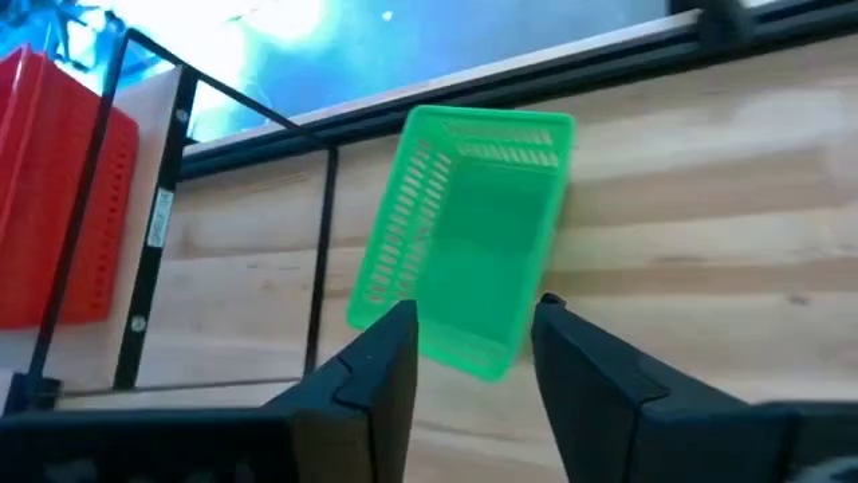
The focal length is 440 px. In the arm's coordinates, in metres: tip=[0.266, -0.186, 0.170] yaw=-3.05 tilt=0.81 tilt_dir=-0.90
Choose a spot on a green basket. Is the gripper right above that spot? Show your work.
Green basket: at (468, 230)
Spot straight below the gripper: (607, 350)
Offset right in the picture ~ -0.086 m
Offset up in the picture ~ 0.086 m
Picture right, in the arm's axes = (cos(yaw), sin(yaw)) = (cos(-3.05), sin(-3.05)) = (-0.996, -0.091)
Picture up, in the arm's axes = (-sin(yaw), cos(yaw)) = (0.091, -0.996)
Move = offset right * picture right + offset up * picture up = -0.086 * (-0.996, -0.091) + 0.086 * (0.091, -0.996) = (0.093, -0.078) m
New position = tip + move = (0.266, -0.186) + (0.093, -0.078) = (0.359, -0.264) m
Distance to move = sqrt(0.093**2 + (-0.078)**2) = 0.121 m
Lined up (within 0.02 m)? 0.121 >= 0.02, so no
